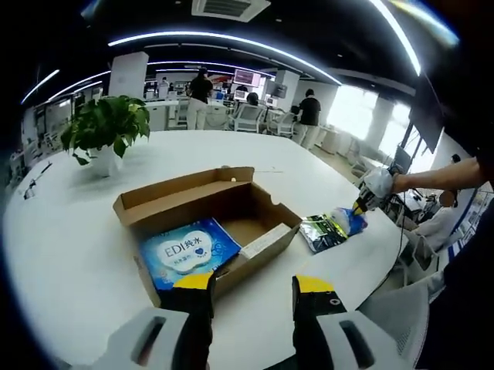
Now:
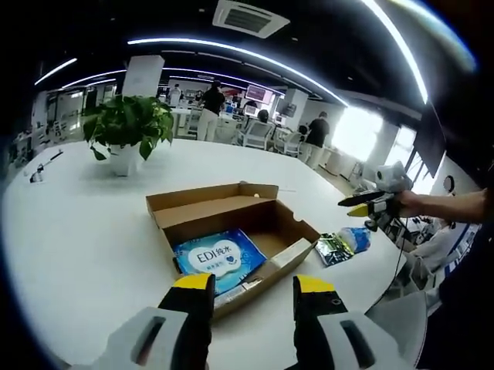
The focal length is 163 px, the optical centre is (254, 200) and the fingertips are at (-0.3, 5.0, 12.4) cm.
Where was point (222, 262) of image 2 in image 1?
[191, 255]
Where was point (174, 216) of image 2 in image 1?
[144, 211]
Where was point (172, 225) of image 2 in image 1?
[136, 221]
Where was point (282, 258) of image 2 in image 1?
[254, 247]
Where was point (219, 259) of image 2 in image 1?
[187, 252]
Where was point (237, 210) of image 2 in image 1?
[205, 197]
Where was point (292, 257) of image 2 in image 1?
[265, 246]
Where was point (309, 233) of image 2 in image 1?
[288, 218]
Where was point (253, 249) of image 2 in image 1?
[227, 238]
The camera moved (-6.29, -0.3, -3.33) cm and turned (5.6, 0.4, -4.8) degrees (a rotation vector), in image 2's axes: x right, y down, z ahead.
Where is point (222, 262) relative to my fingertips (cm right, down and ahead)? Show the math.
Match in image 1: (191, 255)
Lens distortion: too large to triangulate
Estimated depth ~ 28.3 cm
Right of the camera ~ -5.9 cm
Down from the camera ~ 11.4 cm
From the fingertips = (right, down, depth) - fingertips = (-5.9, 11.4, 28.3) - (-0.3, 5.0, 12.4) = (-5.6, 6.4, 15.9) cm
Between the fingers? no
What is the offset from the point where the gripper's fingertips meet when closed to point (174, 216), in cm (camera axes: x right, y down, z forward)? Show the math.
Match in image 1: (144, 211)
Lens distortion: too large to triangulate
Estimated depth ~ 29.7 cm
Right of the camera ~ -16.1 cm
Down from the camera ~ 3.1 cm
From the fingertips = (right, down, depth) - fingertips = (-16.1, 3.1, 29.7) - (-0.3, 5.0, 12.4) = (-15.8, -1.9, 17.3) cm
Between the fingers? no
